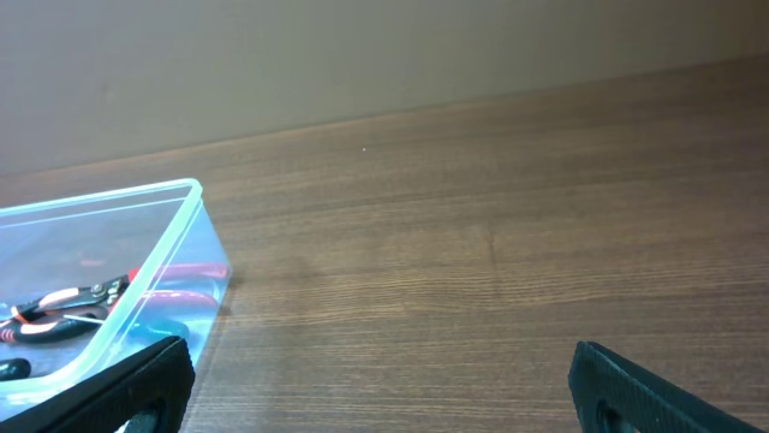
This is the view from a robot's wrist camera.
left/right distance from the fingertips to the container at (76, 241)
29.0 centimetres to the left, approximately.

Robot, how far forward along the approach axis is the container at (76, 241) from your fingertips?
Close to 24.8 centimetres.

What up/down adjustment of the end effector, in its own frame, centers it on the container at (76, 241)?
Go 10.3 centimetres down.

